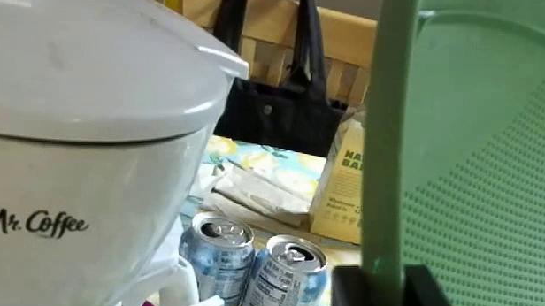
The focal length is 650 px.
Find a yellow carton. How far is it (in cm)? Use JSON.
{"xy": [337, 202], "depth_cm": 82.1}
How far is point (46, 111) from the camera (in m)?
0.185
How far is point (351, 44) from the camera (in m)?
1.248
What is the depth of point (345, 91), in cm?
129.0
